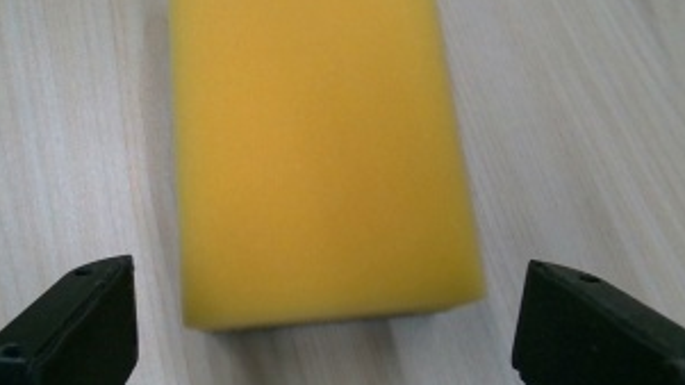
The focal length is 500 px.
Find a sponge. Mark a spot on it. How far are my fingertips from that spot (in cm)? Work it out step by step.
Where the fingertips would meet: pixel (315, 274), depth ≈ 11.2 cm
Sponge: pixel (326, 208), depth ≈ 11.6 cm
Ahead = object depth − fingertip depth = 11.6 − 11.2 = 0.4 cm
Right of the fingertips ≈ 0.3 cm
Down from the fingertips ≈ -1.5 cm
Distance = √(ahead² + right² + down²) = √(0.4² + 0.3² + (-1.5)²) = 1.6 cm
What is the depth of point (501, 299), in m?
0.15
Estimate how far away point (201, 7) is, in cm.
12.7
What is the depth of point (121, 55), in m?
0.16
